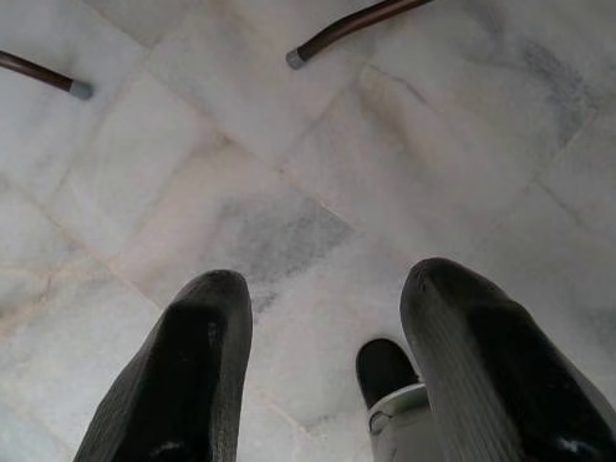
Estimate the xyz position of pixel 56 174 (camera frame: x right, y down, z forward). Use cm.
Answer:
(-39.2, -8.7, 76.9)

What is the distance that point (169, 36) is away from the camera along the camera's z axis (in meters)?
0.796

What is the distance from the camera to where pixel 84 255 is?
0.734 metres

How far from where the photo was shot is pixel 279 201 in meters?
0.717

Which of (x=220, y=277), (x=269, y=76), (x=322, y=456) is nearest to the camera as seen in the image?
(x=220, y=277)

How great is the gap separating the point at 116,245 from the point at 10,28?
1.449 ft

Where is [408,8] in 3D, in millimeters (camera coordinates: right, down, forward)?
(122, -271, 625)

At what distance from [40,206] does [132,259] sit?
180mm

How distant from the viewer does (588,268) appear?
0.661 m

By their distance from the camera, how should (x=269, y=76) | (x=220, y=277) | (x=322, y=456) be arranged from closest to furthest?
(x=220, y=277) → (x=322, y=456) → (x=269, y=76)

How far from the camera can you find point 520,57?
72.7cm

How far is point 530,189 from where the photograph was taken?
688 mm

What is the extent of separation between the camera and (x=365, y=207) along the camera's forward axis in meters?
0.703

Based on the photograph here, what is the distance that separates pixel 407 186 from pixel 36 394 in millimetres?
607

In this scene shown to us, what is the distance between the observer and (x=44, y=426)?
689 mm

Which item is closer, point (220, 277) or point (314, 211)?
point (220, 277)

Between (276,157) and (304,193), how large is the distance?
68 millimetres

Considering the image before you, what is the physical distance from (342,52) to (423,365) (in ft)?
2.365

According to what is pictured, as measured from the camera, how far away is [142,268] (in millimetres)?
719

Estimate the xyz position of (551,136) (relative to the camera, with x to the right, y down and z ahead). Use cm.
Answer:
(33.2, -12.9, 70.0)

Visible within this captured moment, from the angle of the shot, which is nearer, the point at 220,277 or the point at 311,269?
the point at 220,277

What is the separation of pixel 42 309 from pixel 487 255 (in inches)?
25.14
